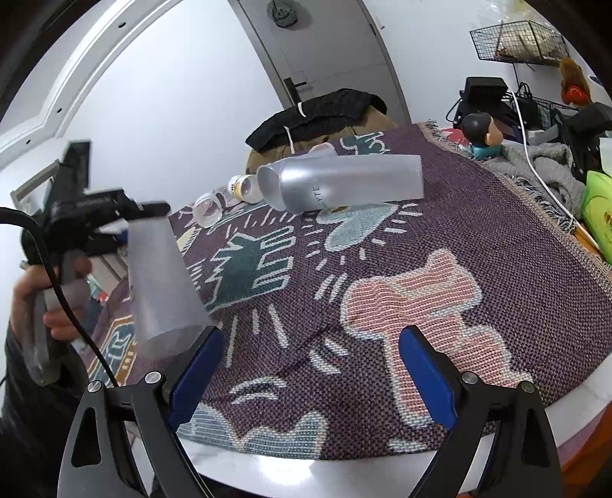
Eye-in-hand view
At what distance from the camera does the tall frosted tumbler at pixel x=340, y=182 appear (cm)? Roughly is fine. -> It's about 29 cm away.
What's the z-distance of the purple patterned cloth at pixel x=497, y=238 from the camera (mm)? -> Roughly 172 mm from the viewpoint.
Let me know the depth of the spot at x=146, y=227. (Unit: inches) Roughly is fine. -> It's roughly 8 in from the lens.
